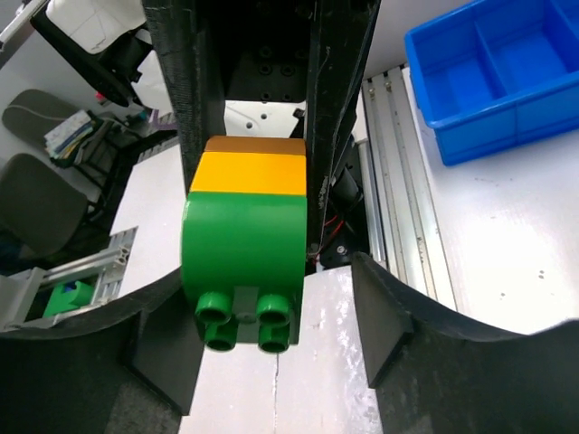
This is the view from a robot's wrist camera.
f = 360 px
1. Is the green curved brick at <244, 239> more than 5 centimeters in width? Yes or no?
No
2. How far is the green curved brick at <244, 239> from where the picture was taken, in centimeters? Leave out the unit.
8.9
